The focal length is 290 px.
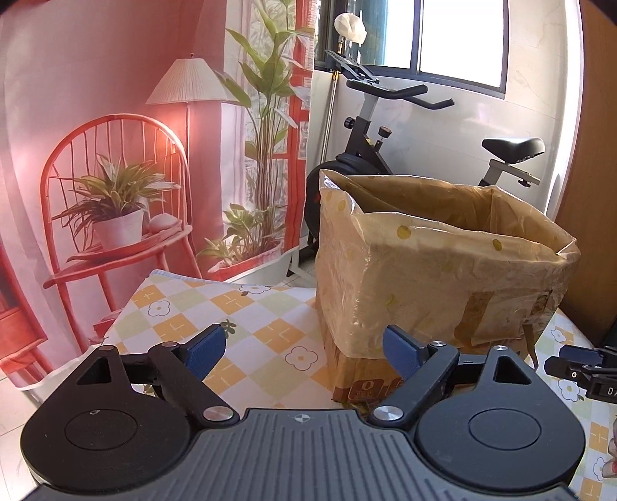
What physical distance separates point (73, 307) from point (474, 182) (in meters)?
1.544

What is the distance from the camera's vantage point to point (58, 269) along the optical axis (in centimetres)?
51.6

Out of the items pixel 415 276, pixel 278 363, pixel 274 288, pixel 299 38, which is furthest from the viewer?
pixel 299 38

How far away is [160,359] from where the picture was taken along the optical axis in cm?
8.4

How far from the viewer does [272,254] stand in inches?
44.16

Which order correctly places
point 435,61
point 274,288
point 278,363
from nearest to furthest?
point 278,363 < point 274,288 < point 435,61

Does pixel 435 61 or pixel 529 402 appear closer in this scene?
pixel 529 402

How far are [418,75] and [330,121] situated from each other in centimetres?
55.5

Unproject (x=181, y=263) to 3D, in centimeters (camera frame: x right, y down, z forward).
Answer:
(-36.3, 1.0, 80.7)

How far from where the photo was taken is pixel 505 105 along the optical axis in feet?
2.798

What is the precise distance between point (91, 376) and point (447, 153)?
139.8cm

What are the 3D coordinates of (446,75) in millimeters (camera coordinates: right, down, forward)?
(724, -932, 1097)

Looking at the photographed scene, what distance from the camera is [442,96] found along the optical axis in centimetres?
103.6

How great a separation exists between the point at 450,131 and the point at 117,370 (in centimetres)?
138.8

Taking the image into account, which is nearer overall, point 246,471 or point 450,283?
point 246,471

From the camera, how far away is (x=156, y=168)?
631mm

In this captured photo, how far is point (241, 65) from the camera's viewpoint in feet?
2.199

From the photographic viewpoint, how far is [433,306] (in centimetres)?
23.1

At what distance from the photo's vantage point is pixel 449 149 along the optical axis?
112.4cm

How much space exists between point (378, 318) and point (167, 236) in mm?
675

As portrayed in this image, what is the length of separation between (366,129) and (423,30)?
0.755 m

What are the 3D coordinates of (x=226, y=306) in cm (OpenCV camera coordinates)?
(-12.4, 7.4, 45.2)

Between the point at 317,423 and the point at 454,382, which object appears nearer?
the point at 317,423
